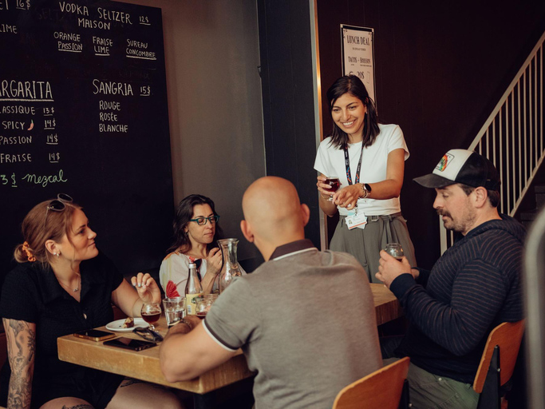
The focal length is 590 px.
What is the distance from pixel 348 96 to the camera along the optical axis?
3.23 metres

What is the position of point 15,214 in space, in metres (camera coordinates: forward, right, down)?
(3.05, -1.32, 0.05)

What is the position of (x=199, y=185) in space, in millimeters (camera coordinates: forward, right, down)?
(4071, -500, -129)

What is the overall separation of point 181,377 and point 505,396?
4.47 ft

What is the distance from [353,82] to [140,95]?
51.5 inches

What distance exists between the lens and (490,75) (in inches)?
243

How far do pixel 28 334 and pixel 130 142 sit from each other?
5.39 ft

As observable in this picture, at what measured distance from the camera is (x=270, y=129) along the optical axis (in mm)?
4422

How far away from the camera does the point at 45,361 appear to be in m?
2.31

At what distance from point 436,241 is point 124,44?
332 centimetres

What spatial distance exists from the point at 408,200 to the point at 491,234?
9.81 ft

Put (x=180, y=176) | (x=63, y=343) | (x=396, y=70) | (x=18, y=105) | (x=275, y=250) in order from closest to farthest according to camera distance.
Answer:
(x=275, y=250) < (x=63, y=343) < (x=18, y=105) < (x=180, y=176) < (x=396, y=70)

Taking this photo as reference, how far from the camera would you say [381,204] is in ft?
10.7

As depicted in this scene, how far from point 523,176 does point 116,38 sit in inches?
158

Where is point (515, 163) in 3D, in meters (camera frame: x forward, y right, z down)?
(5.49, 2.26, -0.38)

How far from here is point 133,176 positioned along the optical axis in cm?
359

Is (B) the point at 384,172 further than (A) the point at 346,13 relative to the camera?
No

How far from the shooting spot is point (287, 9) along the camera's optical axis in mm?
4253

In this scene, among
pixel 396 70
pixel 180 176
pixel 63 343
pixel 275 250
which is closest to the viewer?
pixel 275 250

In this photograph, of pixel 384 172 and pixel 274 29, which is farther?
pixel 274 29

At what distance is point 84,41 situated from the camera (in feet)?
11.0

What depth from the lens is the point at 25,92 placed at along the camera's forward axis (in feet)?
10.2

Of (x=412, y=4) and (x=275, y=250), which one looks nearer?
(x=275, y=250)
